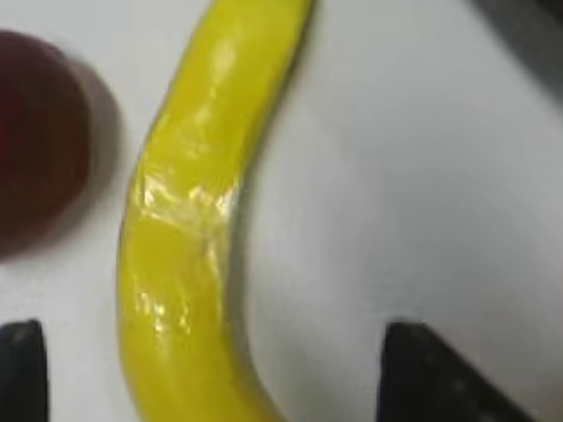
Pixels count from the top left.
**Question:** Distance of point (343, 55) relative to the banana at pixel (201, 241)? Round it. Use a full sentence.
**Answer:** Going straight from the banana at pixel (201, 241) to point (343, 55) covers 8 cm.

**Question:** depth from camera for point (254, 49)
Round it. Use a full sentence.
**Answer:** Point (254, 49) appears at a camera distance of 25 cm.

**Question:** Quick one: depth of the banana at pixel (201, 241)? Round it. Use a full sentence.
**Answer:** The banana at pixel (201, 241) is at a depth of 25 cm.

**Question:** Point (384, 201) is how far from point (254, 49)? Round it. Use a full sentence.
**Answer:** The actual distance between point (254, 49) and point (384, 201) is close to 6 cm.

**Question:** Point (384, 201) is how far from the camera? Round it. Use a full sentence.
**Answer:** The range from the camera to point (384, 201) is 28 cm.

